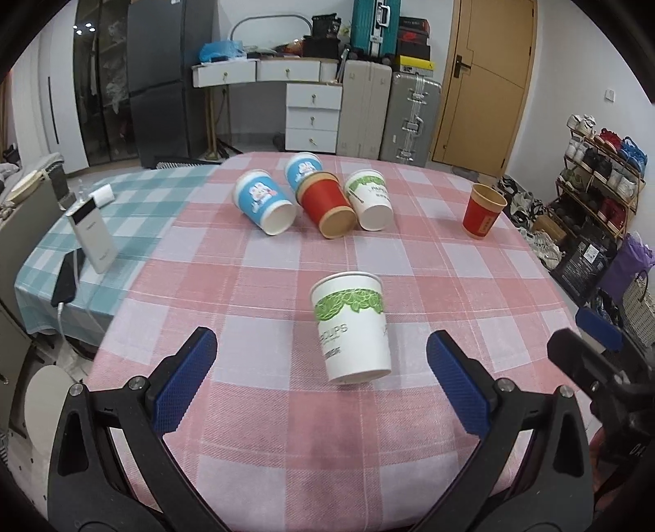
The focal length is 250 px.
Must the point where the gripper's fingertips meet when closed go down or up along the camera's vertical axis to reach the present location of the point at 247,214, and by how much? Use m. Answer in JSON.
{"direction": "up", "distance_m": 0.097}

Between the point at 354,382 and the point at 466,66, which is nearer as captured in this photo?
the point at 354,382

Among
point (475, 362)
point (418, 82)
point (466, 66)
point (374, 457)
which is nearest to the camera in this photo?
point (475, 362)

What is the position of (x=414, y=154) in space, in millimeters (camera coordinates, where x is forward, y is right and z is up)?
(1585, 657, 725)

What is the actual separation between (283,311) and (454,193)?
50.5cm

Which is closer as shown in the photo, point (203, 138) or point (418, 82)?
point (418, 82)

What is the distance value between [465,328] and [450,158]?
241.7 centimetres

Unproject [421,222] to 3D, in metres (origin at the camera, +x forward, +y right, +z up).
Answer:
(0.423, 0.179, 0.062)

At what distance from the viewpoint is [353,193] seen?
1.270ft

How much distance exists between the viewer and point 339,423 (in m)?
0.18

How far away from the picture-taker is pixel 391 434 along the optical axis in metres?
0.17

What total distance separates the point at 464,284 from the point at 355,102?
150.0 cm

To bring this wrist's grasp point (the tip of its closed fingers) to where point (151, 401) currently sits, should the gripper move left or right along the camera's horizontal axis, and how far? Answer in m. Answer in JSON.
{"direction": "left", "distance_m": 0.053}

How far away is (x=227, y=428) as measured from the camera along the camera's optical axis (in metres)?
0.17

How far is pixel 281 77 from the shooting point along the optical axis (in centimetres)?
128.4

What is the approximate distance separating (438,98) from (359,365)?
177.5 cm

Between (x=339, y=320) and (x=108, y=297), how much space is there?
0.43 m

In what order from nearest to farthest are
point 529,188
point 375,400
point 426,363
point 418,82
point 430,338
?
point 430,338 → point 375,400 → point 426,363 → point 418,82 → point 529,188

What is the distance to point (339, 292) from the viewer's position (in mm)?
208

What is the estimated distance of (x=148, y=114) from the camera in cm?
131.6

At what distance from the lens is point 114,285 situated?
1.178ft

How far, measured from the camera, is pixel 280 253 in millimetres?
334

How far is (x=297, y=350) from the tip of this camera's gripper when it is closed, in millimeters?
120

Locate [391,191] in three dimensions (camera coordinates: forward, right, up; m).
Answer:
(0.500, 0.147, 0.138)

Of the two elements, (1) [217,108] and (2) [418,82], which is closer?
(2) [418,82]

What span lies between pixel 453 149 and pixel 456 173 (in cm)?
29.0

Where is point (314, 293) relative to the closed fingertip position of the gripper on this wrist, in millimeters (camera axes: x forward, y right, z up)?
(96, -6, 2)
